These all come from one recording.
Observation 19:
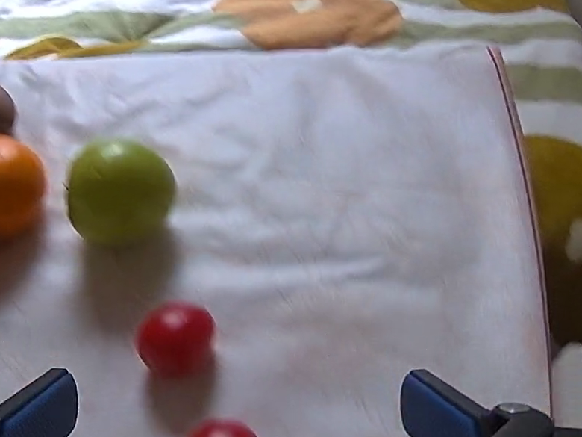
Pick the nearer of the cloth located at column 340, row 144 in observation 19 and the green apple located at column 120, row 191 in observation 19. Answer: The nearer one is the green apple.
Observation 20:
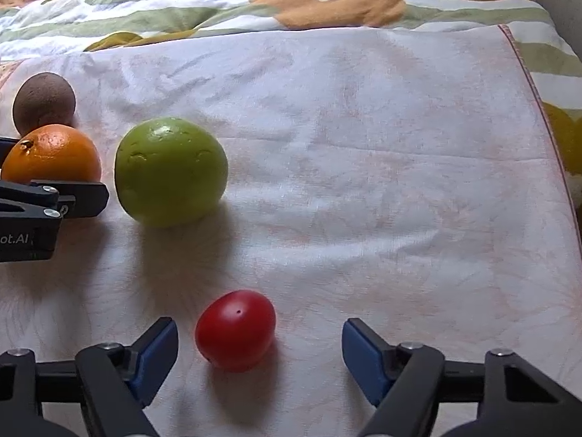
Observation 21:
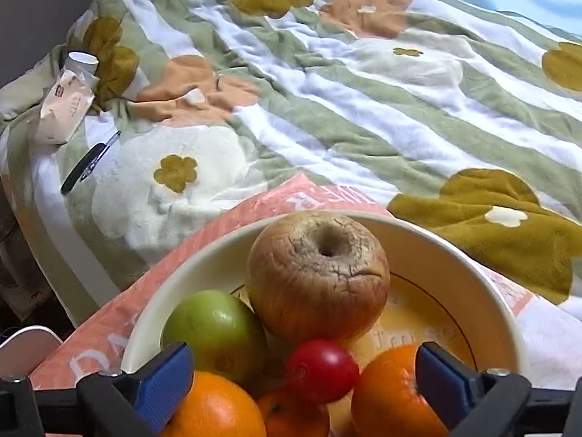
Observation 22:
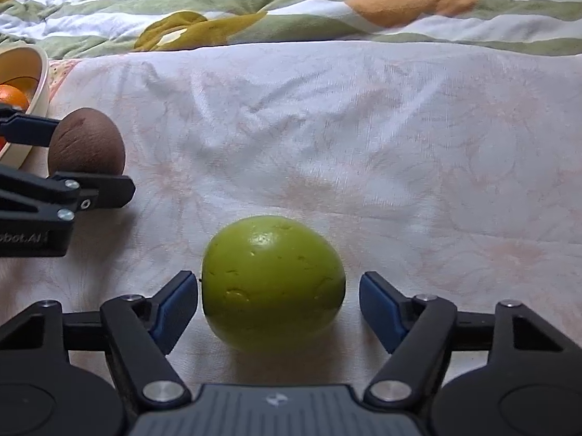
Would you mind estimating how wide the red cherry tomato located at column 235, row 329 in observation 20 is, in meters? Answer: Probably around 0.035 metres.
